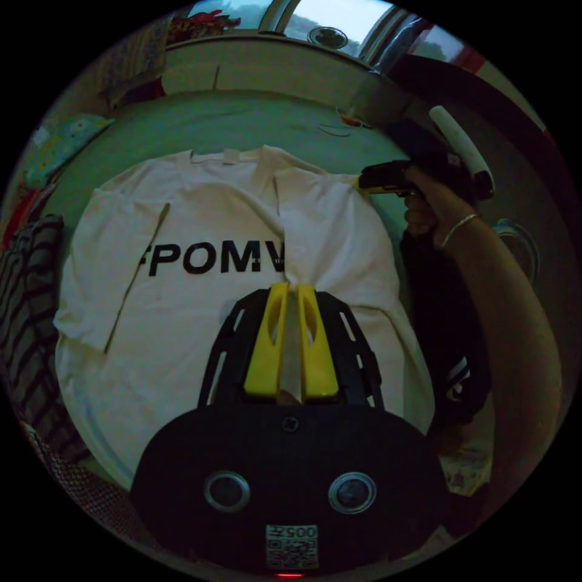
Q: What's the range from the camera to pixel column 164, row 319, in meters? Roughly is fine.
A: 0.19 meters
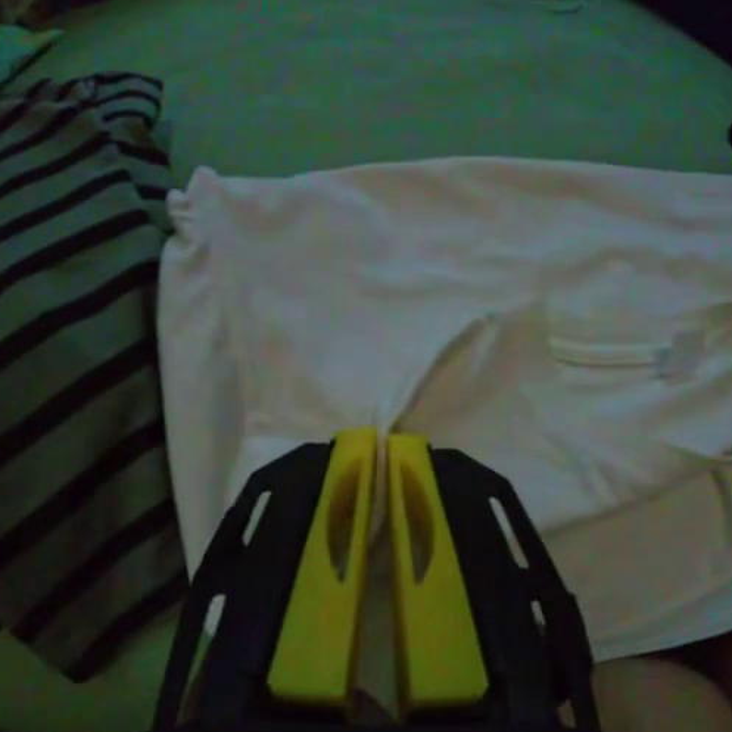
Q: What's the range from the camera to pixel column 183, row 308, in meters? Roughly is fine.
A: 0.24 meters
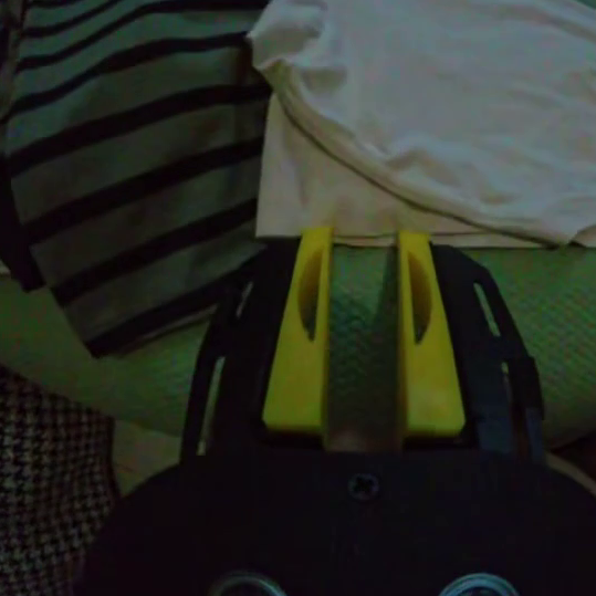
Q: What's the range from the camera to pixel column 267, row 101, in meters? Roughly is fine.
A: 0.21 meters
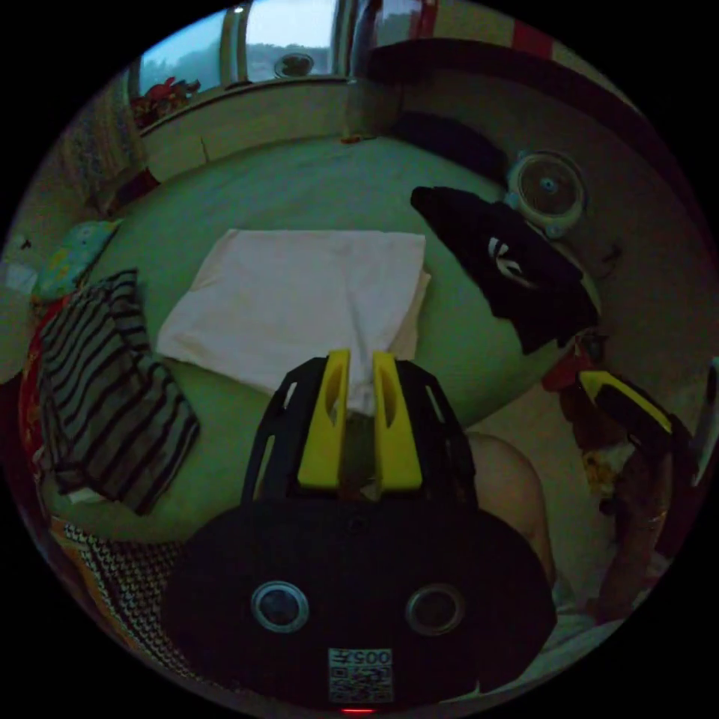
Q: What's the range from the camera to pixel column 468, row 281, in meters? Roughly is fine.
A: 0.41 meters
